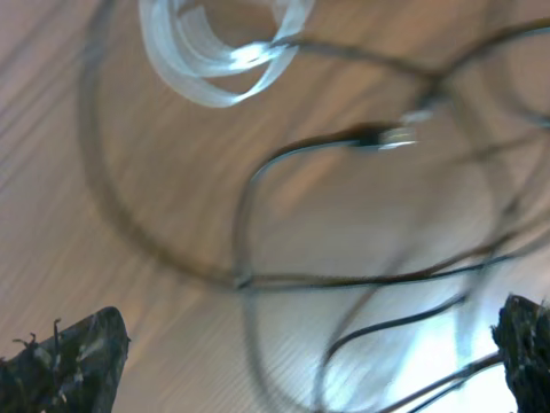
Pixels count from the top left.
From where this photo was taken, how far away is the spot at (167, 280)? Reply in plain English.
The spot at (167, 280) is at a depth of 0.330 metres.
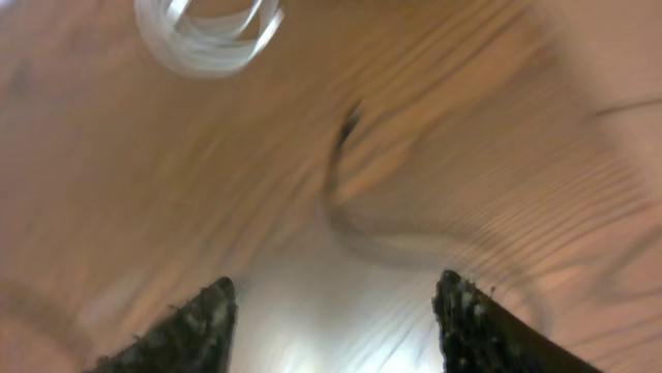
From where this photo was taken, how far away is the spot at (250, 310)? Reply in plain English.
The spot at (250, 310) is at a depth of 0.338 metres.
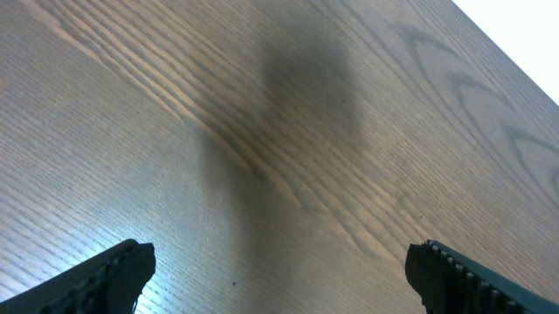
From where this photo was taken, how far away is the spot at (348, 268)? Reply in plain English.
The spot at (348, 268) is at a depth of 0.286 metres.
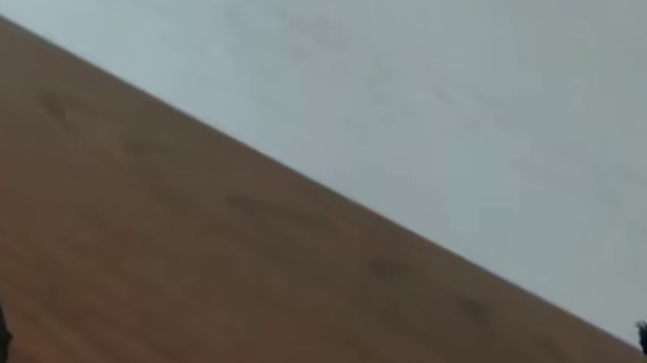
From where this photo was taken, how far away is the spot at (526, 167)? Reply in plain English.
The spot at (526, 167) is at a depth of 0.612 metres.
